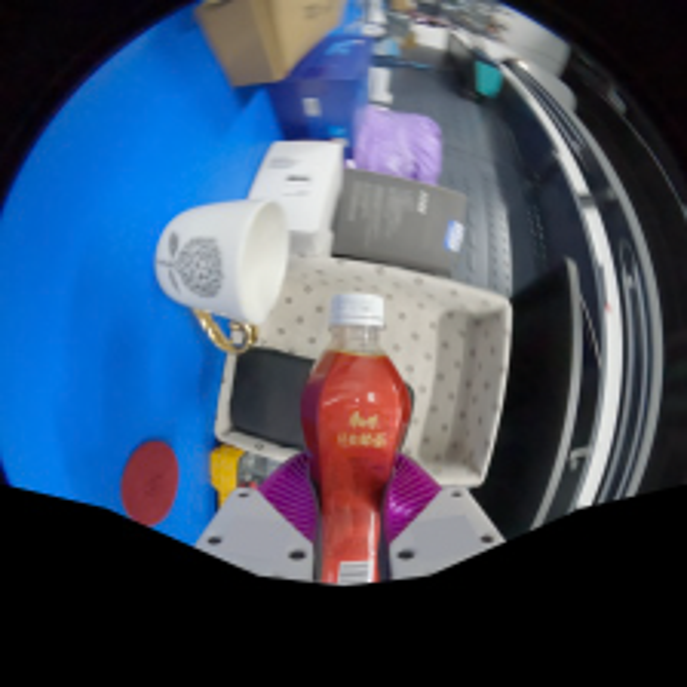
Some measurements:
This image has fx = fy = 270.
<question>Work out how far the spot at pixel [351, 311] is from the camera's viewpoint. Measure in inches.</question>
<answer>4.3 inches.</answer>
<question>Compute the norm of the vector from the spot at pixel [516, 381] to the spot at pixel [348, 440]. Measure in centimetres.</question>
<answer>~43.8 centimetres</answer>
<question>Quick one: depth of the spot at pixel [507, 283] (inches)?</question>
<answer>Depth: 23.5 inches.</answer>
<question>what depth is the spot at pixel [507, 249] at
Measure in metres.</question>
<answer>Maybe 0.608 metres.</answer>
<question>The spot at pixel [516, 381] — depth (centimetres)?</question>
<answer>It's about 40.8 centimetres away.</answer>
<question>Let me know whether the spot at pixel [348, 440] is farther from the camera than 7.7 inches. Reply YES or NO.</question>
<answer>NO</answer>
